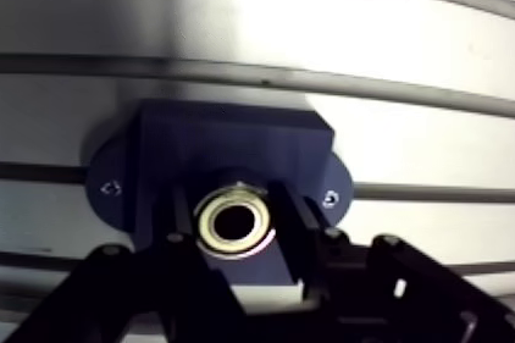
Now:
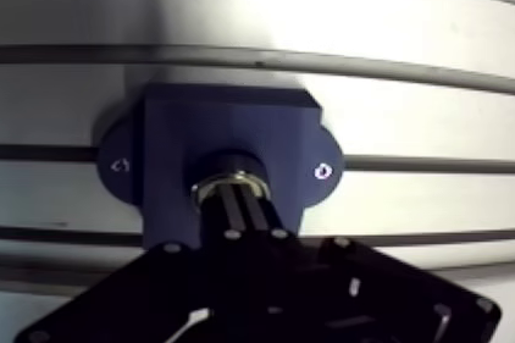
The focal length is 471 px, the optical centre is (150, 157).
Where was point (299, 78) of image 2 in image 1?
[308, 99]
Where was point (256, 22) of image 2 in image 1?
[265, 36]
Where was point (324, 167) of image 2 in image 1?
[331, 195]
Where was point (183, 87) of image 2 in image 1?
[183, 105]
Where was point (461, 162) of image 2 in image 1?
[473, 192]
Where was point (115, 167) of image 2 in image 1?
[105, 190]
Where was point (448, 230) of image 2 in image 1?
[456, 262]
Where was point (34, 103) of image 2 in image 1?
[20, 117]
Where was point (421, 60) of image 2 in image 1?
[437, 82]
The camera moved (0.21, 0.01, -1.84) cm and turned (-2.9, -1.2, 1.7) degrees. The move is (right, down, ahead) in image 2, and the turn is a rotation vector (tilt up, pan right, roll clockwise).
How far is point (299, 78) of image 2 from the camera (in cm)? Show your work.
Match in image 1: (308, 99)
Lens distortion: too large to triangulate
Depth ≈ 20.5 cm
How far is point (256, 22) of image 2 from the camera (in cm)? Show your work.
Match in image 1: (265, 36)
Lens distortion: too large to triangulate
Depth ≈ 19.5 cm
